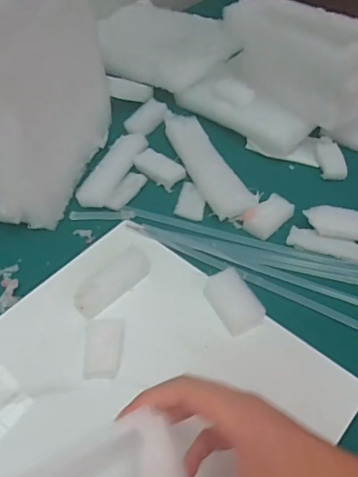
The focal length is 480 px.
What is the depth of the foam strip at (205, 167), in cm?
55.7
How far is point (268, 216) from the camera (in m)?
0.513
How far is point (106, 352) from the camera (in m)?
0.408
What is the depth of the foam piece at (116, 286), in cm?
44.3
